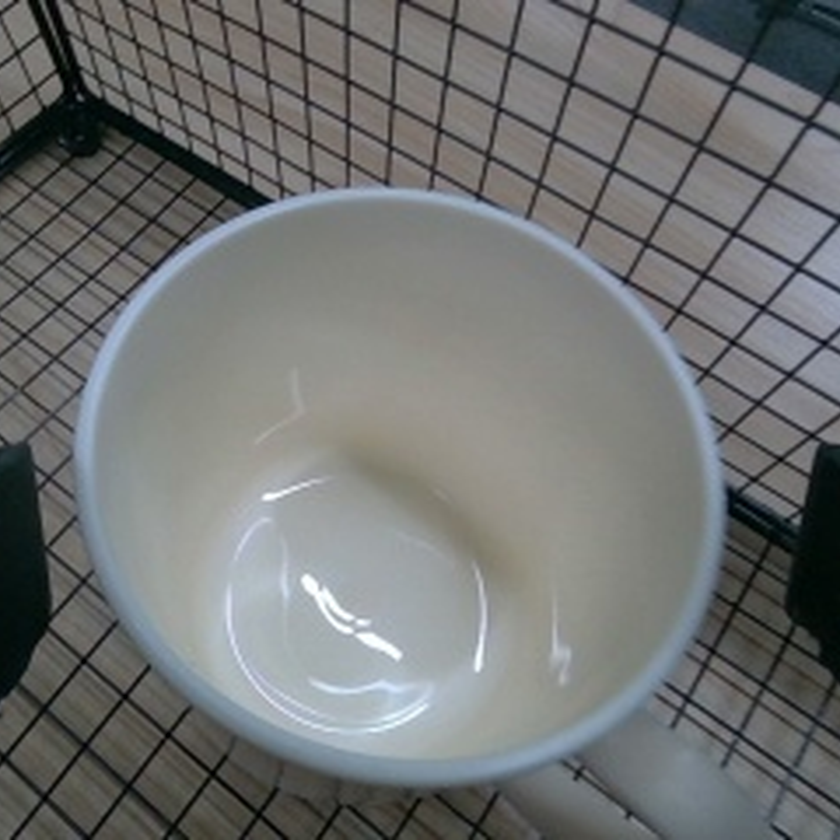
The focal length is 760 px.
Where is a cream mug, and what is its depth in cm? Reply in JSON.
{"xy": [400, 488], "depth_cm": 16.6}
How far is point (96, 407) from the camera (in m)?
0.097
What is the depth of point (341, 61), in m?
0.270
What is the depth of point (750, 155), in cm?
24.9
